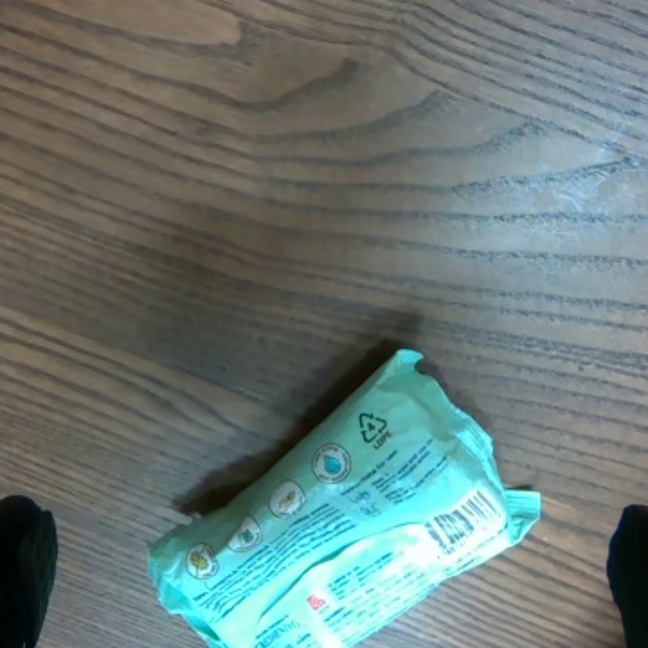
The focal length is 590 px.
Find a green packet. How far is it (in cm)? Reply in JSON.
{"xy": [380, 510], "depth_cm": 19.3}
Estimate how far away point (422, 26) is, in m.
0.186
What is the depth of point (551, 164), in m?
0.190
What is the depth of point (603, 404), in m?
0.204
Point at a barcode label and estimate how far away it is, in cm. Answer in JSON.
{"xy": [472, 522], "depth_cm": 19.7}
